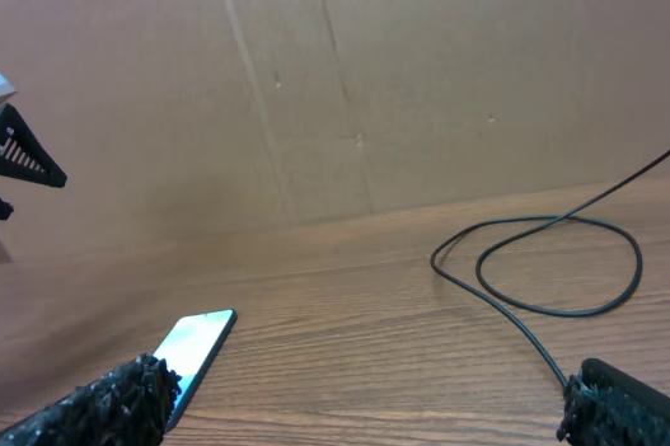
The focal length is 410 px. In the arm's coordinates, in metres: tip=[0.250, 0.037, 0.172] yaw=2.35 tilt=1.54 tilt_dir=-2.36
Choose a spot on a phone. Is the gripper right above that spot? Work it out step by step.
Phone: at (192, 343)
Going straight down, the gripper lands: below the picture
Gap right in the picture ≈ -0.239 m
Gap up in the picture ≈ 0.263 m
Picture right, in the arm's axes = (cos(yaw), sin(yaw)) = (cos(2.35), sin(2.35)) = (-0.703, 0.711)
Picture up, in the arm's axes = (-sin(yaw), cos(yaw)) = (-0.711, -0.703)
Move = gap right × picture right + gap up × picture up = -0.239 × (-0.703, 0.711) + 0.263 × (-0.711, -0.703) = (-0.019, -0.355) m
Goal = tip + move = (0.250, 0.037) + (-0.019, -0.355) = (0.231, -0.318) m
Length of the move = √((-0.019)² + (-0.355)²) = 0.356 m
Lined up (within 0.02 m)? 0.356 ≥ 0.02, so no
